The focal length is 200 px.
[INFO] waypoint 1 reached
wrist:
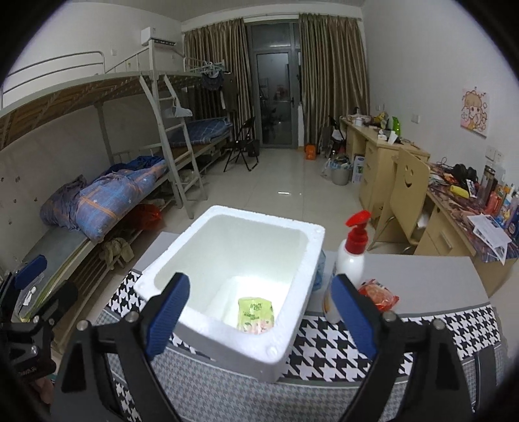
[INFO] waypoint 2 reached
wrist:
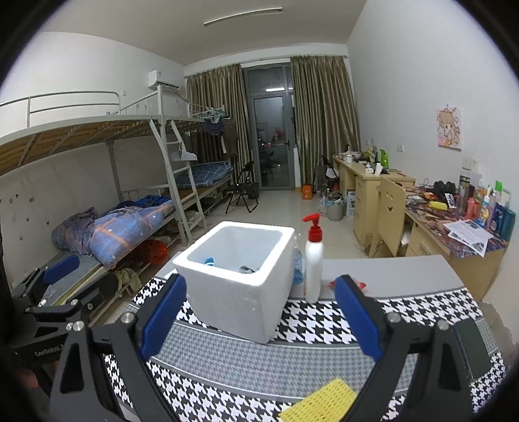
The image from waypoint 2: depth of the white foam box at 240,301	0.282m
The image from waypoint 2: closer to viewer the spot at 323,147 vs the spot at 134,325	the spot at 134,325
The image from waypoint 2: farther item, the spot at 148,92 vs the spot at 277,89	the spot at 277,89
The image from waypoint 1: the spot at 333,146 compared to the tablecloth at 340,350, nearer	the tablecloth at 340,350
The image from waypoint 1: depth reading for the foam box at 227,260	0.322m
